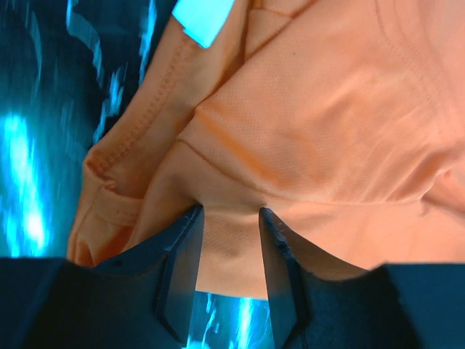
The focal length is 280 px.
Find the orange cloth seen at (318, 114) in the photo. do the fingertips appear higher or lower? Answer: Lower
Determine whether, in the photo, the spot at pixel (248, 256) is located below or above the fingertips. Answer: Below
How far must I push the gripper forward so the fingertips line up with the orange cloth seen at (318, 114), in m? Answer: 0.035 m
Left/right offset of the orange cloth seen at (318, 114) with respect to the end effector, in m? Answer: Right 0.045 m
